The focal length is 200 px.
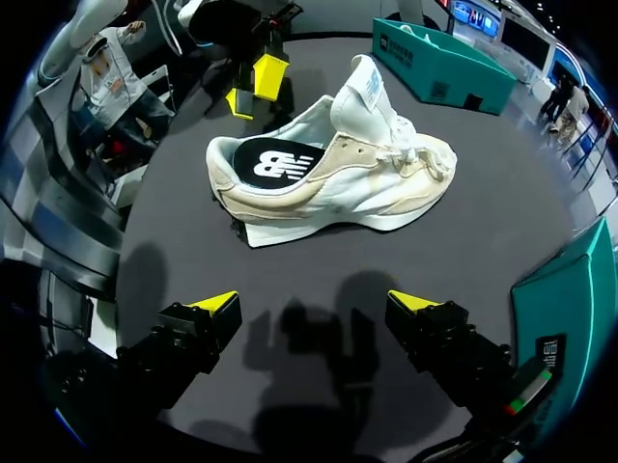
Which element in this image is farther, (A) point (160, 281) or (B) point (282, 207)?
(A) point (160, 281)

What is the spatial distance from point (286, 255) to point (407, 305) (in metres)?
0.16

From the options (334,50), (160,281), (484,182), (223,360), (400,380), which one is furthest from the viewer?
(334,50)

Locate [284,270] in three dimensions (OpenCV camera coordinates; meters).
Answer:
(-0.029, 0.052, 0.219)

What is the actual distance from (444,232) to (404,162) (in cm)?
11.4

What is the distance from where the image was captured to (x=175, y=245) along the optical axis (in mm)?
245

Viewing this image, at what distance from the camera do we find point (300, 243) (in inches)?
9.10

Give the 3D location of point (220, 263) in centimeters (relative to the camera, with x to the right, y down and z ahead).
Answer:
(-11.0, 5.0, 22.8)

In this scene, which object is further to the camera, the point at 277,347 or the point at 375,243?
the point at 375,243

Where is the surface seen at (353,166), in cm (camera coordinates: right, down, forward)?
(3.4, -4.4, 15.4)

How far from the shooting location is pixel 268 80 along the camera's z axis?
14.7 cm

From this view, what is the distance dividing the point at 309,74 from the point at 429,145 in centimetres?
40.9

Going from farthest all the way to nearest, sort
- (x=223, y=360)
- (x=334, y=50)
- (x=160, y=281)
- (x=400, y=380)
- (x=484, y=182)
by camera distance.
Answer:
(x=334, y=50), (x=484, y=182), (x=160, y=281), (x=223, y=360), (x=400, y=380)

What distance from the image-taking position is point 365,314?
190 mm

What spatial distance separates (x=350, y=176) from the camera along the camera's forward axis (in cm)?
15.8

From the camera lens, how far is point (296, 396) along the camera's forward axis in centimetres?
15.5

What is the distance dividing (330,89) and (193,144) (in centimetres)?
31.2

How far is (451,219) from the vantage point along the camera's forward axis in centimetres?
22.4

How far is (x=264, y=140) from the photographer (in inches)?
7.20

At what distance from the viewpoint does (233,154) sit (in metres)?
0.16

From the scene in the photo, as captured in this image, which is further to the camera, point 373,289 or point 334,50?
point 334,50

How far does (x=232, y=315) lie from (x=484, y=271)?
28.1 cm

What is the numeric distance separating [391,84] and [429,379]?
560 millimetres
